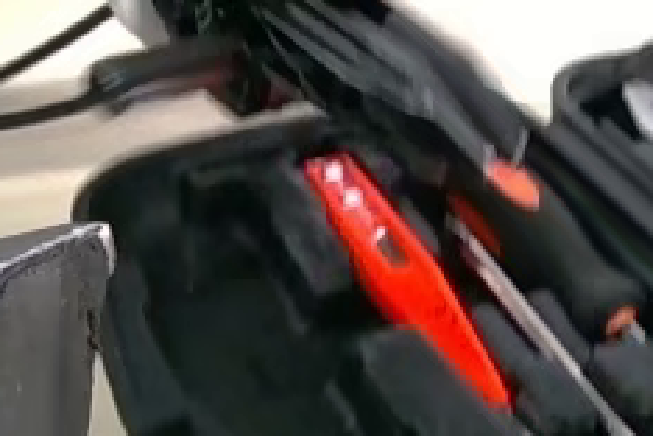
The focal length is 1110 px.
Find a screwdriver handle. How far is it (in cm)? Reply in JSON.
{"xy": [514, 213], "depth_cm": 29.7}
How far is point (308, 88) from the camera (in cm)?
28.2
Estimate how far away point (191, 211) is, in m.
0.31
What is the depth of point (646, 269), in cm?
28.1
